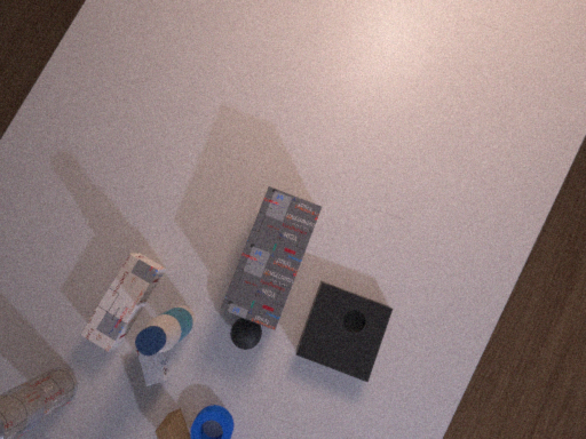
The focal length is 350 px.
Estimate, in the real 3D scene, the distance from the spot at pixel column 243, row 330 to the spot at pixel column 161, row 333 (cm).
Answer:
about 10.6 cm
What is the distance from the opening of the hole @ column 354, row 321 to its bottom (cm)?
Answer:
about 1.5 cm
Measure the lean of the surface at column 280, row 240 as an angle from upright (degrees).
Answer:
about 90°
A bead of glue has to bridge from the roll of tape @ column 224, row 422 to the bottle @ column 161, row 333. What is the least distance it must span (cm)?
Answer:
about 10.3 cm
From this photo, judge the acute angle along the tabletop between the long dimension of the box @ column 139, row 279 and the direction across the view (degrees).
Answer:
about 60°
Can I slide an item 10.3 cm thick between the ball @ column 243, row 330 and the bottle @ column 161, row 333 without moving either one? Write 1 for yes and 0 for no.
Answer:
0
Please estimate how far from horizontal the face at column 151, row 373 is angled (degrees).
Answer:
about 0°
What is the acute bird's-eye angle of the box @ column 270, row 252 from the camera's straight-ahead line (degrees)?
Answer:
about 18°
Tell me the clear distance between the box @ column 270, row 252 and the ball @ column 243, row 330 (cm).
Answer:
about 0.5 cm
